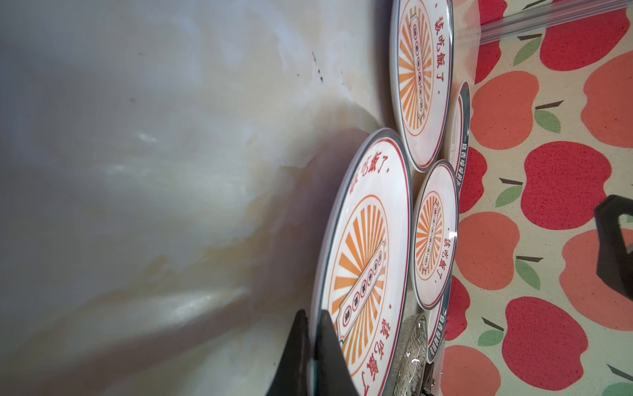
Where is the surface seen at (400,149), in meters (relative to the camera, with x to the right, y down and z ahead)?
(0.068, -0.032, 0.170)

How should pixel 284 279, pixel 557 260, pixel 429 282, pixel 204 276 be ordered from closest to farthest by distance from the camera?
pixel 204 276 < pixel 284 279 < pixel 429 282 < pixel 557 260

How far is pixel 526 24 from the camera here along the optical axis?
0.545 m

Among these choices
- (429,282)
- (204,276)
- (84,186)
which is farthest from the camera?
(429,282)

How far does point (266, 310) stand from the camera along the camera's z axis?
10.4 centimetres

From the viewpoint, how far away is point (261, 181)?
0.304ft

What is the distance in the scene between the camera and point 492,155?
1.919 feet

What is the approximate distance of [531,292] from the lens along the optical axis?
52.3 centimetres

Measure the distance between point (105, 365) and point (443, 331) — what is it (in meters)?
0.542

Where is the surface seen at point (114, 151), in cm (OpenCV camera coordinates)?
(-5.1, -1.0, 5.7)

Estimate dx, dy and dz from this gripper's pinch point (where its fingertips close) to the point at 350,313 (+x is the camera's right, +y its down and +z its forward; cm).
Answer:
(2.8, 2.8, 6.1)

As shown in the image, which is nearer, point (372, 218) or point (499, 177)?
point (372, 218)

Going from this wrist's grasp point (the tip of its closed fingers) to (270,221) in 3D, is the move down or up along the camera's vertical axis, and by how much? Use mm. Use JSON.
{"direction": "up", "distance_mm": 39}

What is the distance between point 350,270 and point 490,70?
0.735 metres

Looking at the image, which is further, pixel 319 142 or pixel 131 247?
pixel 319 142

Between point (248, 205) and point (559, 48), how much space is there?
0.809 m

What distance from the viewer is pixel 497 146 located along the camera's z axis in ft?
1.898

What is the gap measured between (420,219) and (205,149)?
26.0cm

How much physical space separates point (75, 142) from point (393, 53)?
0.162 m

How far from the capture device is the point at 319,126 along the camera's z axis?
4.60 inches

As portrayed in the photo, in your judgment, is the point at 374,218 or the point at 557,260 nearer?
the point at 374,218

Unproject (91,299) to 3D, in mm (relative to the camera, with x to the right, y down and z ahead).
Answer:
(-57, 26, 57)

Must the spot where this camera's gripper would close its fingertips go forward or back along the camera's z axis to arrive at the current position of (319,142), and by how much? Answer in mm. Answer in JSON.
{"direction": "forward", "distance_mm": 25}

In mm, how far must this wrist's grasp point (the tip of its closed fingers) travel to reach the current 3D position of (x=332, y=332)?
18

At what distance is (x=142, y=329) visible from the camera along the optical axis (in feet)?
0.219

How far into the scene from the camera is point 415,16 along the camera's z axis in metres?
0.196

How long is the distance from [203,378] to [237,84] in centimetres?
10.3
